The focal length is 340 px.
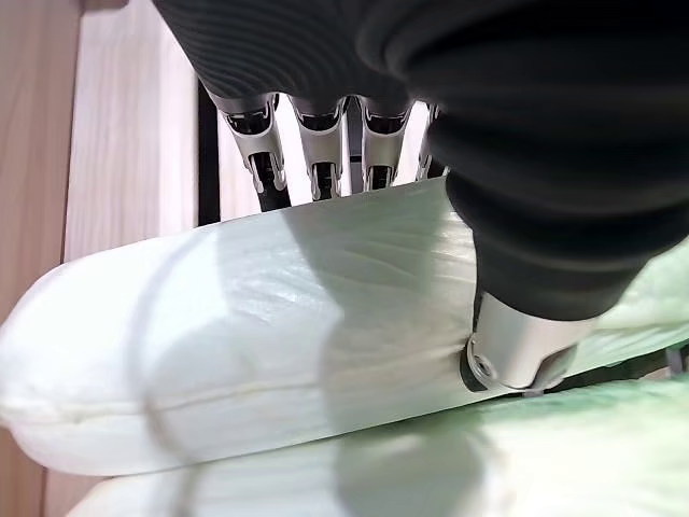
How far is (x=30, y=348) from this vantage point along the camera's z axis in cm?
8.2

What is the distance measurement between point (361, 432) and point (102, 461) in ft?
0.250

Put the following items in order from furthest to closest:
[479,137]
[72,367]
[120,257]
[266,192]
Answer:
[266,192] > [120,257] > [72,367] > [479,137]

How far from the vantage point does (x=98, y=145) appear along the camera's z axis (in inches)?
6.57

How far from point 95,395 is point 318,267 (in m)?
0.063

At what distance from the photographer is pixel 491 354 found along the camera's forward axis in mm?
79

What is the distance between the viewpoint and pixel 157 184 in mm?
169

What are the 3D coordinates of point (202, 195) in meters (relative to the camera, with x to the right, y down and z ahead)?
(-0.074, -0.041, 0.168)

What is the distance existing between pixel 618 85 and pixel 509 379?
0.212 ft

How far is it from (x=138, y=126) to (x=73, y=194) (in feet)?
0.149

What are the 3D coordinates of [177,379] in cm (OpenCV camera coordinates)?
(-4.5, 2.6, 8.7)

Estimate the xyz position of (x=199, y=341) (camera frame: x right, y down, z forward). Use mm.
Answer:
(-39, 16, 86)

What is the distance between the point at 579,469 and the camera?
0.085 m

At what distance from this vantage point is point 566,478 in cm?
8.3

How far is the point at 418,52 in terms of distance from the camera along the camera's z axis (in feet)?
0.156

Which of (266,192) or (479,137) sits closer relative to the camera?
(479,137)

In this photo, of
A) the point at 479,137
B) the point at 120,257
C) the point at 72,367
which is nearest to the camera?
the point at 479,137

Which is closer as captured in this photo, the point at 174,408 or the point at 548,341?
the point at 548,341

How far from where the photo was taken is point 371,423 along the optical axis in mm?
102

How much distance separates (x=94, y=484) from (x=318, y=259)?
97mm

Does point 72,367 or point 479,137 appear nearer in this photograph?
point 479,137

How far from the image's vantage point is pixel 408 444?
0.101m

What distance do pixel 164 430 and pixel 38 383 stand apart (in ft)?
0.106
